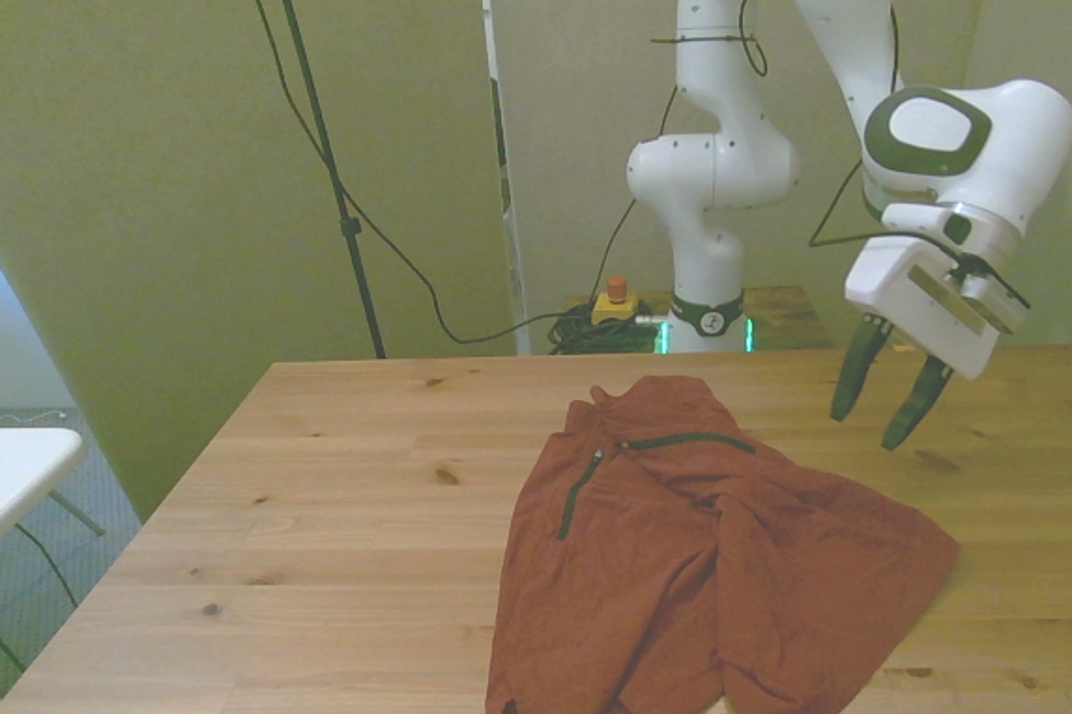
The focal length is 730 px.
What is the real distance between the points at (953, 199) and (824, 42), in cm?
25.2
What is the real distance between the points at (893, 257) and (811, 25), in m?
0.321
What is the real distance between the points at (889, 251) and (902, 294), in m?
0.041
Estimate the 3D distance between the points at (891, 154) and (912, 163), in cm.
2.1
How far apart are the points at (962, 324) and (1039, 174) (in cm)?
14.3
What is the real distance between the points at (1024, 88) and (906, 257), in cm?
20.0
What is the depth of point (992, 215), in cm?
65.0
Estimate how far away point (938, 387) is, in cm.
72.3
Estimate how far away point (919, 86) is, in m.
0.676
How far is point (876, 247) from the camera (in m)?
0.651
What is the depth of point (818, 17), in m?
0.768
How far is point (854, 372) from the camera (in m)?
0.675
